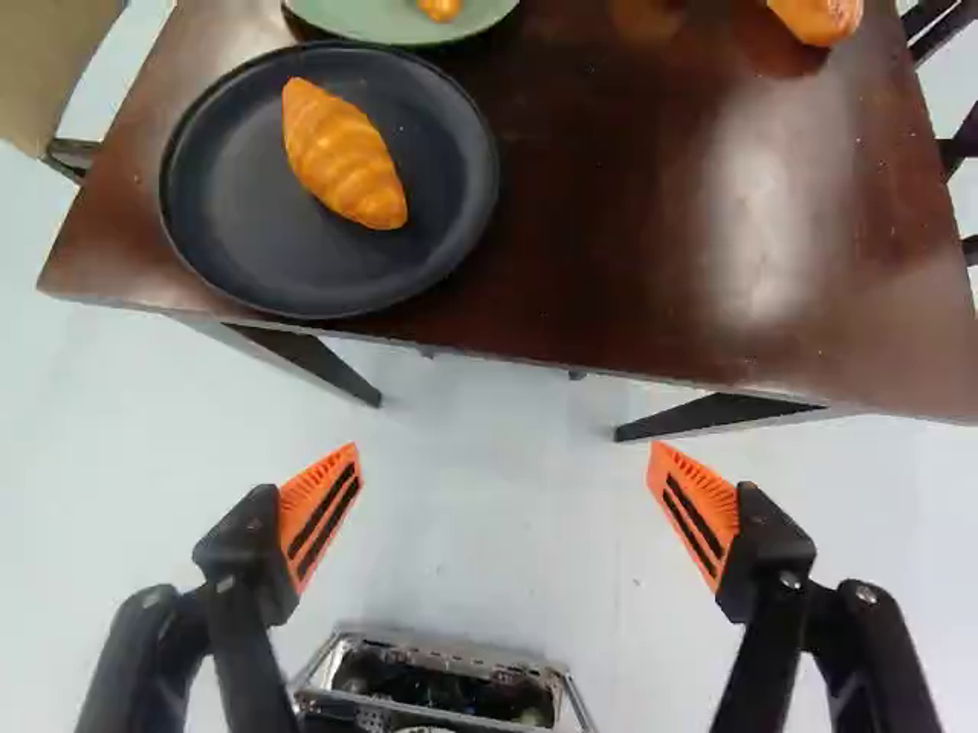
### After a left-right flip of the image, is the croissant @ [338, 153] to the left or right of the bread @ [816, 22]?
Right

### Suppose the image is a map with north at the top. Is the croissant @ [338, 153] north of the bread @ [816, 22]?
No

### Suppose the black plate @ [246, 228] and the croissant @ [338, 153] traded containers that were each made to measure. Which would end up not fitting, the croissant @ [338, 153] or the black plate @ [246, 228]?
The black plate

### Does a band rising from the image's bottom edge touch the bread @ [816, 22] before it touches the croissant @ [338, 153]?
No

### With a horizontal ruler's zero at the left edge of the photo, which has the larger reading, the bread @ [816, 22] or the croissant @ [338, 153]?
The bread

